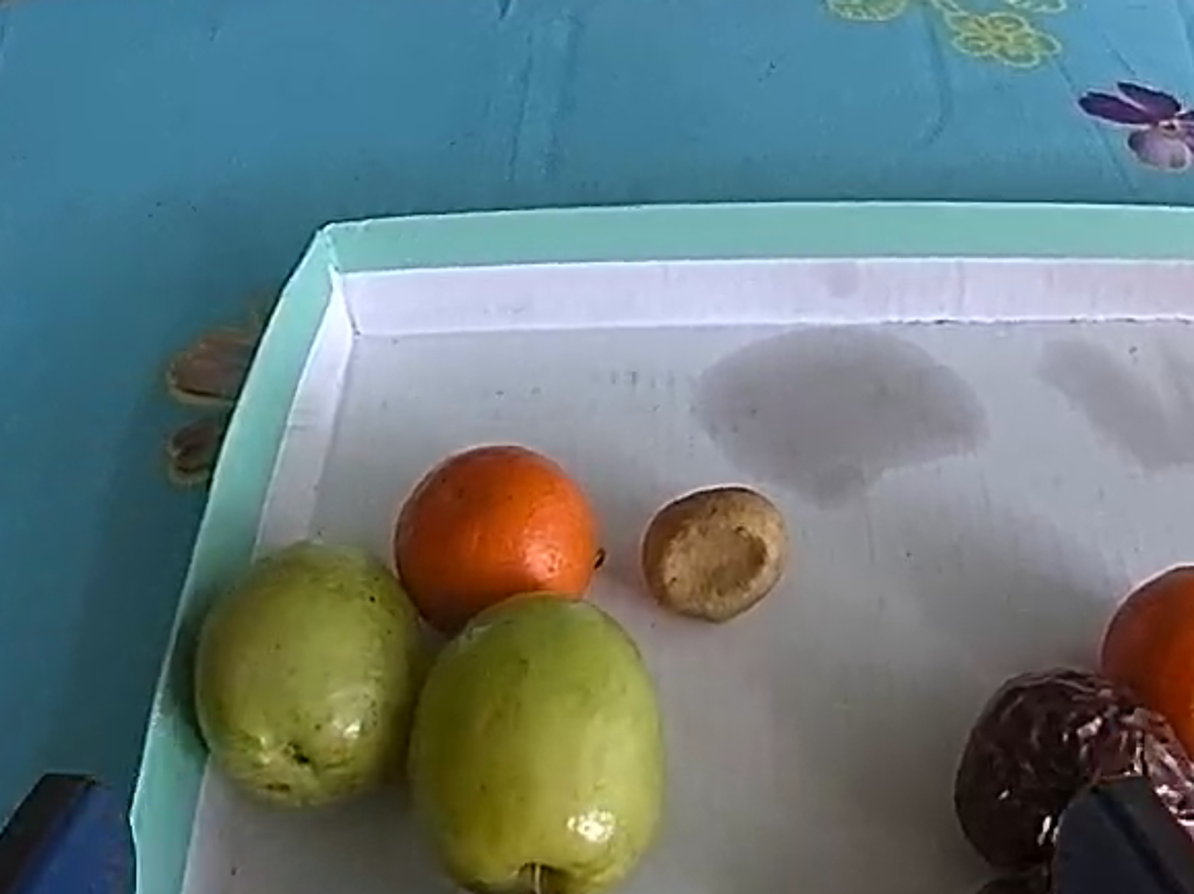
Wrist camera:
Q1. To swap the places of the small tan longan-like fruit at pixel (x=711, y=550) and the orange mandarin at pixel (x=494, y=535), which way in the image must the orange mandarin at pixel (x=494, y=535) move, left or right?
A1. right

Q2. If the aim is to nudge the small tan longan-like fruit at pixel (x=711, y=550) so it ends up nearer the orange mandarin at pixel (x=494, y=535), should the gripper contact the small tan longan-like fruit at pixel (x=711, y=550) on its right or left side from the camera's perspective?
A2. right

